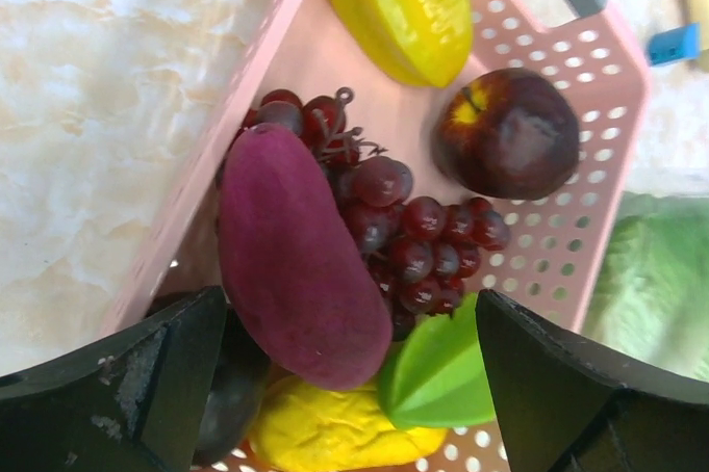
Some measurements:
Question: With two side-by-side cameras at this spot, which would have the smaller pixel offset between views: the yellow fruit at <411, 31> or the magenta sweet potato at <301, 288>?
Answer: the yellow fruit

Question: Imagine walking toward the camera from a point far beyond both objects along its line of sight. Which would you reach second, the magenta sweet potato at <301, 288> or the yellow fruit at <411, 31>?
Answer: the magenta sweet potato

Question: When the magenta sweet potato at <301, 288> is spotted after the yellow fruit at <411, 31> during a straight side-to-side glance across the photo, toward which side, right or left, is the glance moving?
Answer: left

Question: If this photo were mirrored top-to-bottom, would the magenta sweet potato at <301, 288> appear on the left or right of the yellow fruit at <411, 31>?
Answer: left

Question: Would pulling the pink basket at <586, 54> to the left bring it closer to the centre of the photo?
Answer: yes

